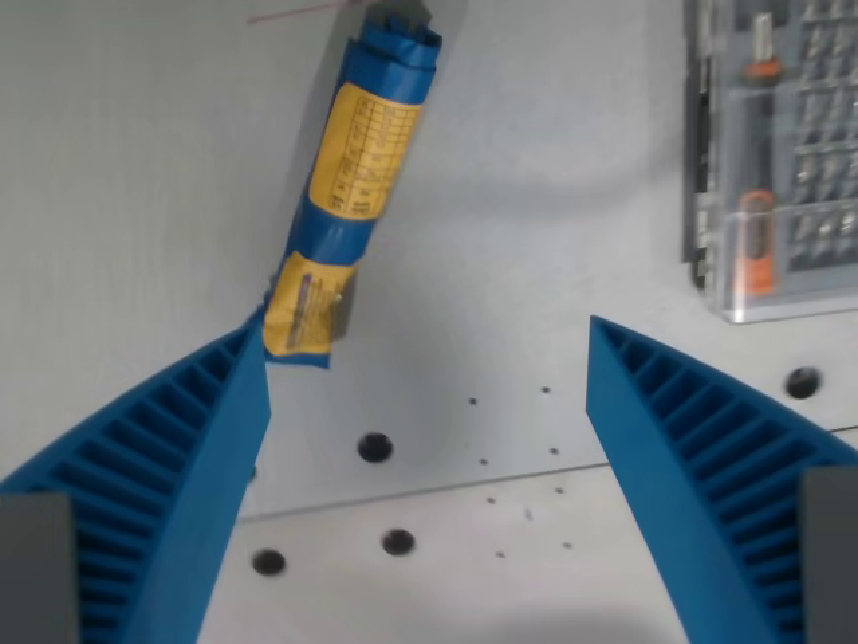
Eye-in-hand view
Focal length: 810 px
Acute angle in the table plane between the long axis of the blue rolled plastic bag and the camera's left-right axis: 70 deg
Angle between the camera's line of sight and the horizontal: 64 deg
